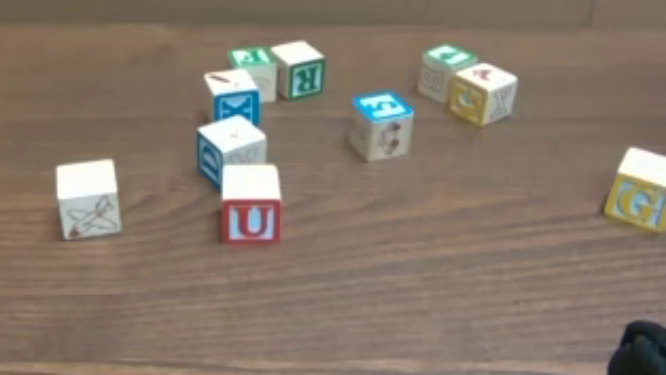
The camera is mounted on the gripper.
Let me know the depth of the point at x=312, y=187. 41.2 cm
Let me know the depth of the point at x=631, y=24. 65.2 cm
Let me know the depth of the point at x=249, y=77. 45.3 cm
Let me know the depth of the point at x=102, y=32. 57.5 cm
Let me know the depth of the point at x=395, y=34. 60.4 cm
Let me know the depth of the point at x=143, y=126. 45.5 cm
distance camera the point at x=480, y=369 31.2 cm
